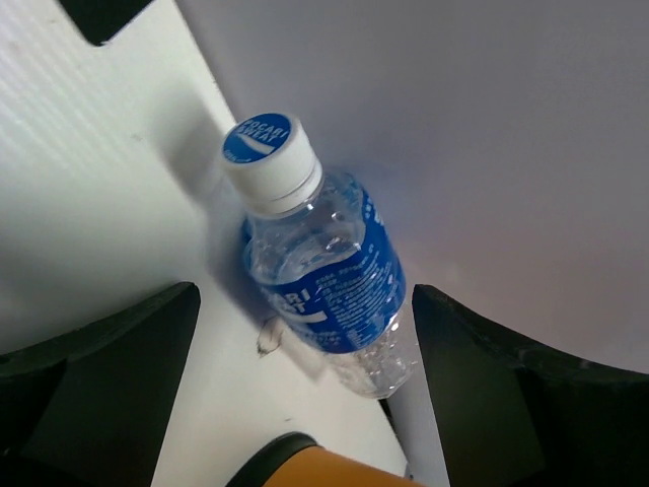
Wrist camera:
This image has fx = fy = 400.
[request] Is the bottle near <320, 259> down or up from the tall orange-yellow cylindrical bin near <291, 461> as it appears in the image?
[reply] up
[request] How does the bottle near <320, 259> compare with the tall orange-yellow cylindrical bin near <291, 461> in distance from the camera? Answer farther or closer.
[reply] closer
